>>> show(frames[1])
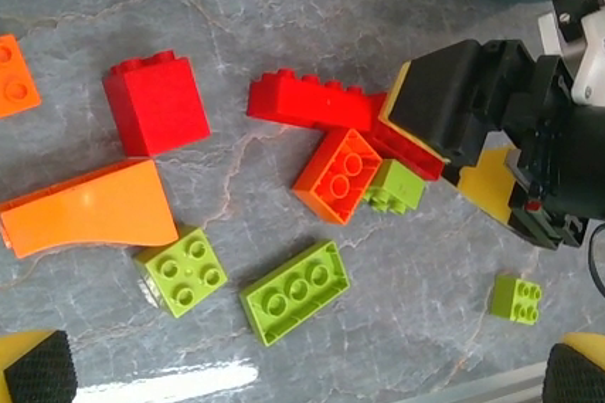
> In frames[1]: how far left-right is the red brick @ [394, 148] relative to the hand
5.2cm right
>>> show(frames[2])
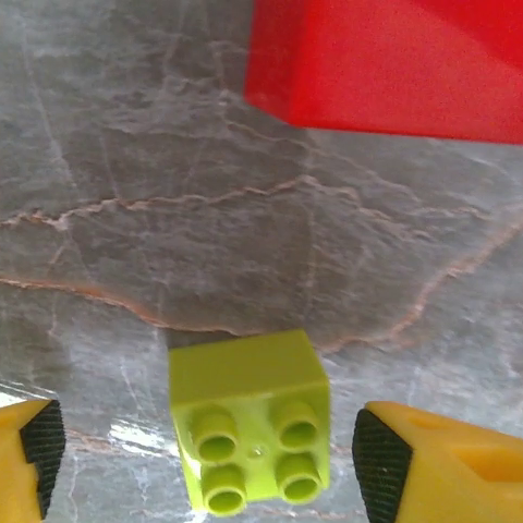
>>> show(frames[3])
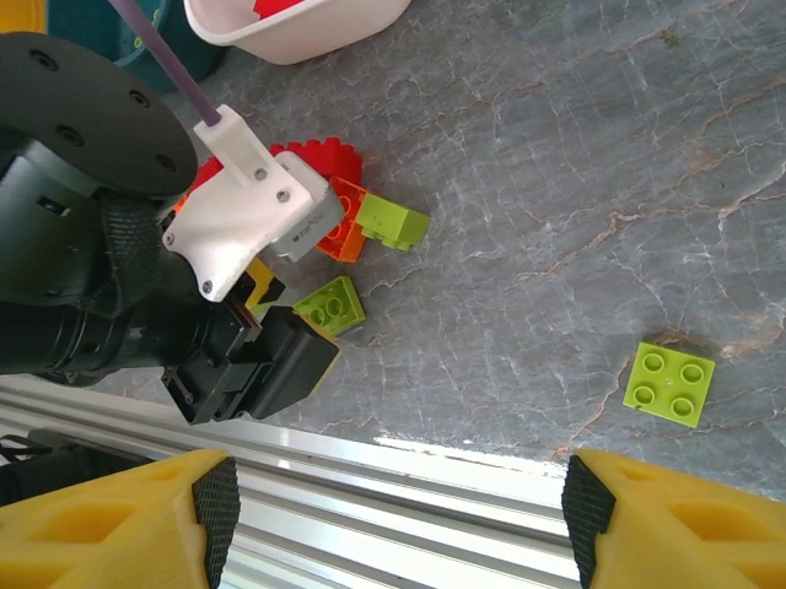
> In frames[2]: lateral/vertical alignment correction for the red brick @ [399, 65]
2.1cm right; 7.1cm up
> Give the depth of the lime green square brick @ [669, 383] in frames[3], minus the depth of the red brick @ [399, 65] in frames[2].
17.1cm
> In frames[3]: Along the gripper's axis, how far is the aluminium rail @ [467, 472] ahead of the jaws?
14.0cm
